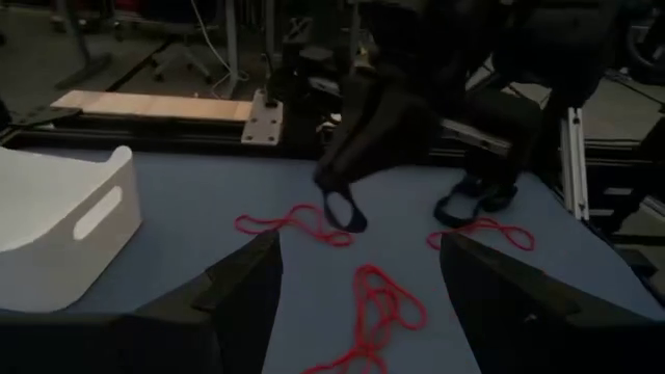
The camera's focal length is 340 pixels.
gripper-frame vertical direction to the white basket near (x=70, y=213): down
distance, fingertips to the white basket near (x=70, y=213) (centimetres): 24.1
